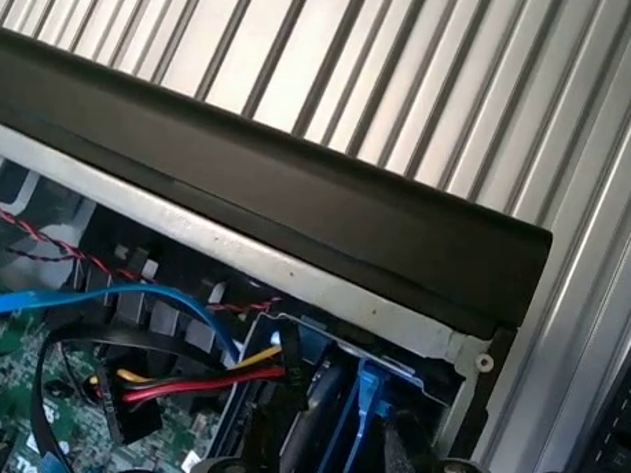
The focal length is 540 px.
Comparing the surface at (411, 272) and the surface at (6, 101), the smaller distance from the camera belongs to the surface at (411, 272).
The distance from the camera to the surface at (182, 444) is 325 mm.
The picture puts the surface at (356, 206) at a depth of 167 mm.
